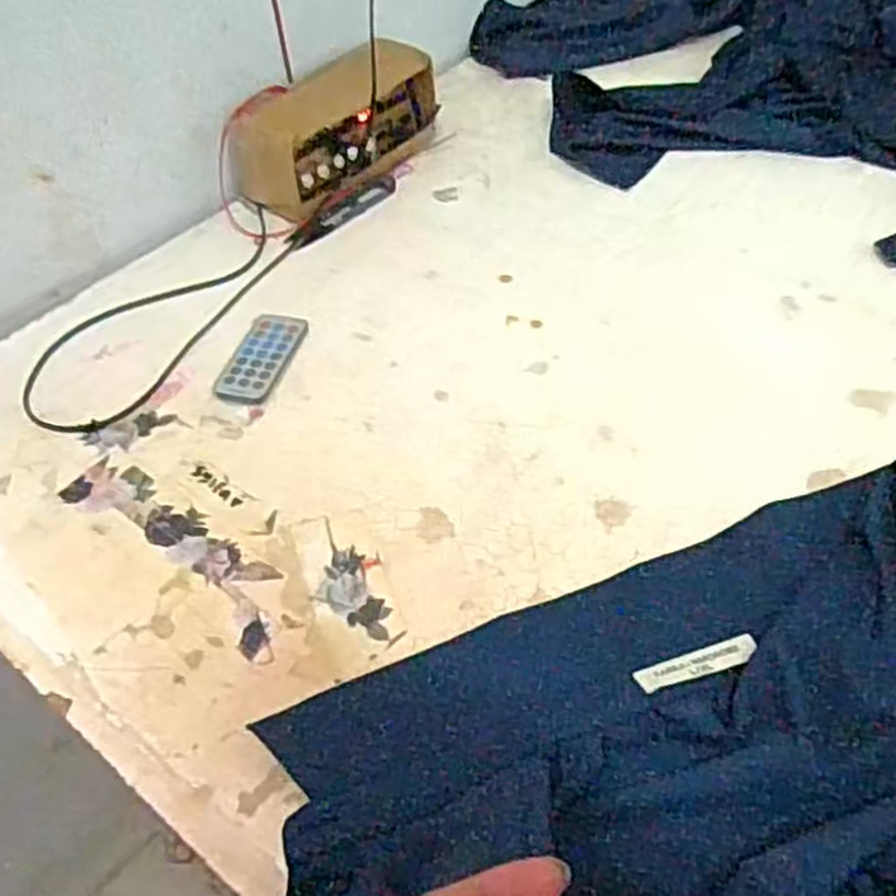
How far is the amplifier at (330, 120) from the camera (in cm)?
73.8
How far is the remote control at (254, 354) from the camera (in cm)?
60.4
